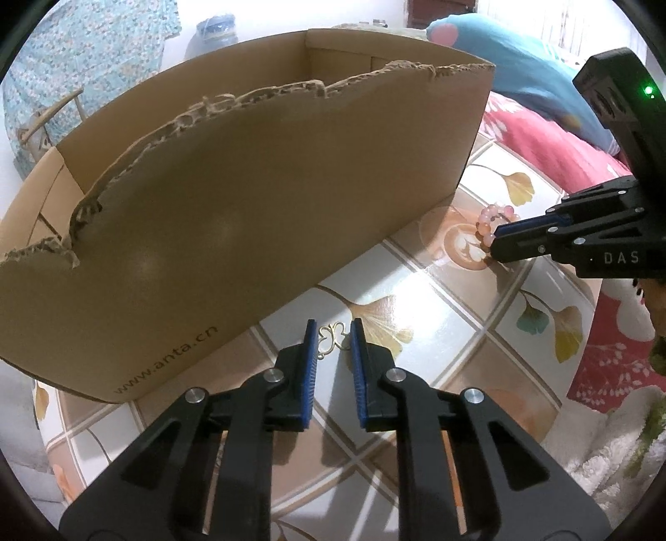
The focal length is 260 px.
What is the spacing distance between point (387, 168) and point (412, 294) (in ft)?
0.24

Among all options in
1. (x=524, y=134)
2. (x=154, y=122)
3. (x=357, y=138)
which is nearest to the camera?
(x=357, y=138)

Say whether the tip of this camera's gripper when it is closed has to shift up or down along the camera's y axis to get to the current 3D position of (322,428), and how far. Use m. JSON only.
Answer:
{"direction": "down", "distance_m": 0.042}

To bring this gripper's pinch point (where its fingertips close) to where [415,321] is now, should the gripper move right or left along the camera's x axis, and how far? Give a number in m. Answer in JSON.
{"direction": "right", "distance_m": 0.044}

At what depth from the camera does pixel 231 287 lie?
0.10 metres

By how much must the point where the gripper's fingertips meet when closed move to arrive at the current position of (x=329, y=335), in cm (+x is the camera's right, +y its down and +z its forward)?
(-0.3, 0.2, 0.0)

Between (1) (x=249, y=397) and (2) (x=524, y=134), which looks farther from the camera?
(2) (x=524, y=134)

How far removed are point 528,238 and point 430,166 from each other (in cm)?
7.6

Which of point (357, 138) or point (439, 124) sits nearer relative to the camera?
point (357, 138)

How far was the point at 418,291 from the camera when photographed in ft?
0.47

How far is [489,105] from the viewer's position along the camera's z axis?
26.8 cm

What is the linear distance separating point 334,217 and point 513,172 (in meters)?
0.21

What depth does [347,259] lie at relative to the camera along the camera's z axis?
150mm

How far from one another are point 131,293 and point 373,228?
0.12m

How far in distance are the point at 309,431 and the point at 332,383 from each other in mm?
28

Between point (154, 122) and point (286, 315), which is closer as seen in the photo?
point (286, 315)

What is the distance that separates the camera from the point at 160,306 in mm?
77

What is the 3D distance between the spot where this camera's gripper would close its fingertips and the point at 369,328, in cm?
1.9

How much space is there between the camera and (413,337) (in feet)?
0.42

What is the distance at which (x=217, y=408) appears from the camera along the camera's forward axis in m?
0.06

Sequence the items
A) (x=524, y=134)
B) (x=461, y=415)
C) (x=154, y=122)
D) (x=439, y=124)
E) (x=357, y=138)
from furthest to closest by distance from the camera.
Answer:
(x=524, y=134) → (x=154, y=122) → (x=439, y=124) → (x=357, y=138) → (x=461, y=415)

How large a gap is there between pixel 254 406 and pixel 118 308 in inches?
2.24

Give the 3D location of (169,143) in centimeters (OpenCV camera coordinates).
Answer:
(-3.8, -2.8, 4.5)

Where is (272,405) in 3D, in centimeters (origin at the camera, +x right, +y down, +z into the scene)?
(-1.9, 4.2, 6.6)

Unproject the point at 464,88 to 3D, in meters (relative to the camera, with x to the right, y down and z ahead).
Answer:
(0.068, -0.093, 0.097)

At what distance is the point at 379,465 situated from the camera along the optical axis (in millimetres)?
91

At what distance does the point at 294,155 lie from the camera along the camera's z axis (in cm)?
7.3
